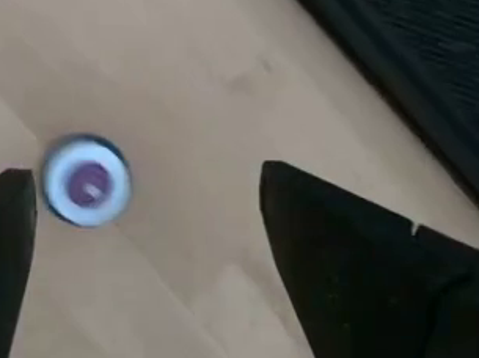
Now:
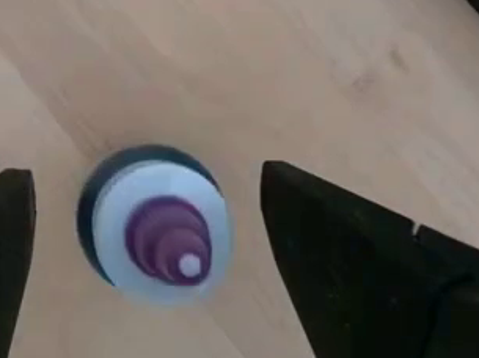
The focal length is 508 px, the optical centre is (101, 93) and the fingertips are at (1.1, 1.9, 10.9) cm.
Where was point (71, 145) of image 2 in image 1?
[31, 137]
